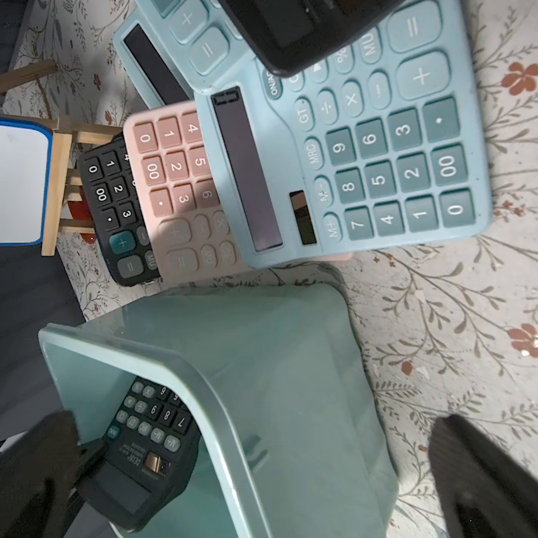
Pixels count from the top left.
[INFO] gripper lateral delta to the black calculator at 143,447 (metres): 0.103 left
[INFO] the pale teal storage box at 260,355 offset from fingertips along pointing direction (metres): 0.088
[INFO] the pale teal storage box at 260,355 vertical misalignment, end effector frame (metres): 0.064 down
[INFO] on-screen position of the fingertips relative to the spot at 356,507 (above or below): above
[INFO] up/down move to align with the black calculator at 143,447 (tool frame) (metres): 0.233 down
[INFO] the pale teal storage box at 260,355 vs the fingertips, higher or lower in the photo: higher
